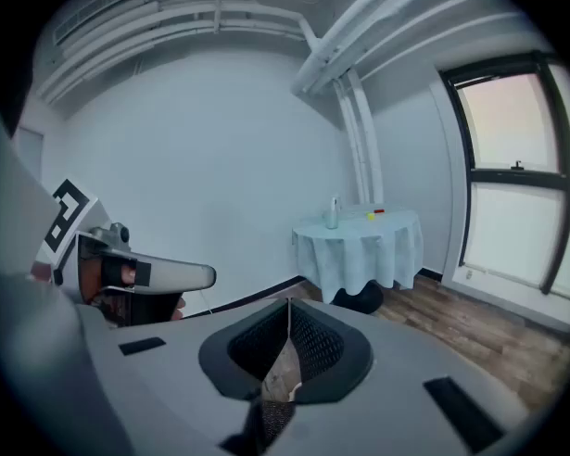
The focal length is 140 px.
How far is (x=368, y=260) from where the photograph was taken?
0.554 metres

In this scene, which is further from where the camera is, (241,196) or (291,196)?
(291,196)

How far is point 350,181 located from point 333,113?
0.815 metres

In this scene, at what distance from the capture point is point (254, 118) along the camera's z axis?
1.038 m

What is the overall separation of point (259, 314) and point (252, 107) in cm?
148.7

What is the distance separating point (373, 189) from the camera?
3.456 feet

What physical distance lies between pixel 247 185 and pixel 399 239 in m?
1.095

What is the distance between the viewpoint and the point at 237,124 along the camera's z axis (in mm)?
1002

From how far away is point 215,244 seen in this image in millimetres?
1103

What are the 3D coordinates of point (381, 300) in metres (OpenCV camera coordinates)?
(0.747, 0.567, 0.886)

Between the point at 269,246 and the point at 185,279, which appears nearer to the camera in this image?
the point at 185,279

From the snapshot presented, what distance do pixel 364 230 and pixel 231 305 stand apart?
1.329m

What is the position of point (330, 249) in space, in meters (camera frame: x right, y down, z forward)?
(0.206, 0.099, 0.616)

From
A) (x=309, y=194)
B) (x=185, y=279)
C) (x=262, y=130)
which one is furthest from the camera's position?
(x=309, y=194)

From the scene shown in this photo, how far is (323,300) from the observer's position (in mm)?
689

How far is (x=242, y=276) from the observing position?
122.9 centimetres

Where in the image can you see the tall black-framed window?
[511,171]

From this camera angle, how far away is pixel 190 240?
1026mm
